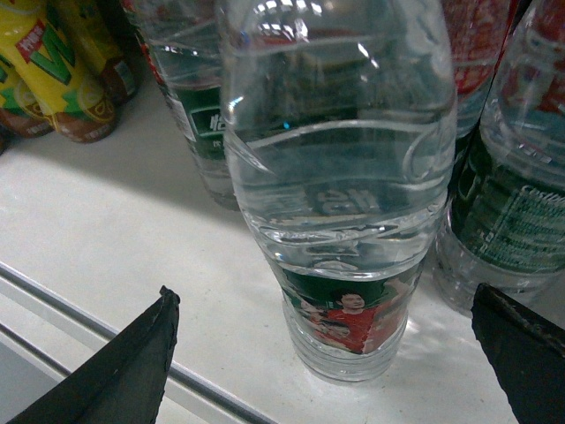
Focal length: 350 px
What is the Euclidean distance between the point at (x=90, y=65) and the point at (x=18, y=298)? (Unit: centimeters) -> 24.0 centimeters
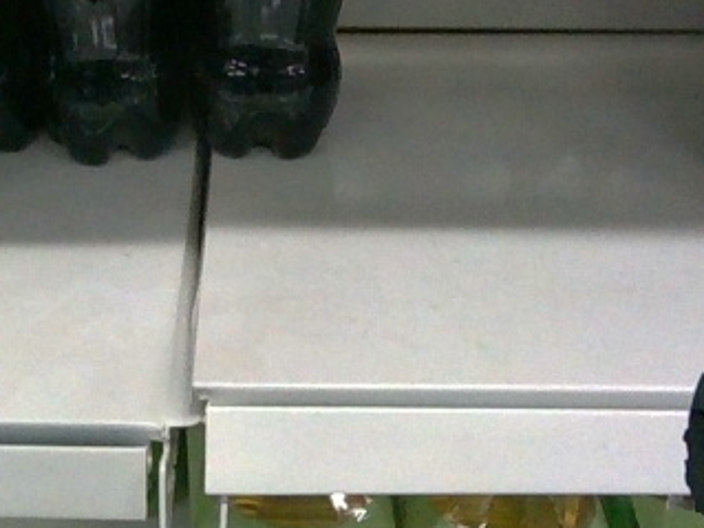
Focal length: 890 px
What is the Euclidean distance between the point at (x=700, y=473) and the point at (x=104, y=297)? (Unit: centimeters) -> 27.9 centimeters
